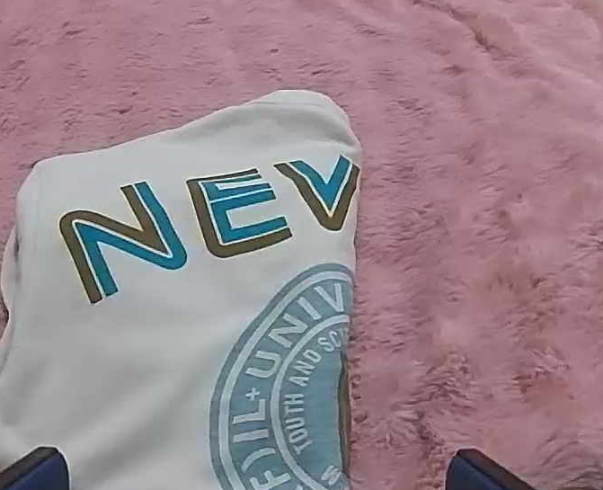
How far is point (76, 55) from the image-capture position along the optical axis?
2.199 ft

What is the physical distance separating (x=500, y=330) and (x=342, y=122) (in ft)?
0.674

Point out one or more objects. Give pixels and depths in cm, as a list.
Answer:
- white T-shirt (190, 309): 42.1 cm
- pink fluffy blanket (569, 228): 46.7 cm

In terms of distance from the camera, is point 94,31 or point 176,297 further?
point 94,31

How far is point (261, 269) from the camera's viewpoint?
436 millimetres

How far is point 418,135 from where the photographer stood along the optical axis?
555 mm

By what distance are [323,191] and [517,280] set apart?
147 mm

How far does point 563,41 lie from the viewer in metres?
0.685

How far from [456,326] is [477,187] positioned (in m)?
0.134

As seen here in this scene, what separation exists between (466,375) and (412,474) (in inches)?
2.76

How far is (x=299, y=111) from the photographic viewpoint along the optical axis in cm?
52.6

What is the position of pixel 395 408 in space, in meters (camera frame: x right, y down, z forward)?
(0.057, 0.096, 0.391)

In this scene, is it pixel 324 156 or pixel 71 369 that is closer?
pixel 71 369

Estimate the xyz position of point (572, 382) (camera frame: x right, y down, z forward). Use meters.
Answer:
(0.165, 0.080, 0.379)

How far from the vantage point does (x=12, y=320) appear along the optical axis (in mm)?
416

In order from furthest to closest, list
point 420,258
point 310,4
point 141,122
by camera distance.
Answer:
1. point 310,4
2. point 141,122
3. point 420,258

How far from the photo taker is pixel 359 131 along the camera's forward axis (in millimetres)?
570

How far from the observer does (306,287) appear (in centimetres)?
42.0
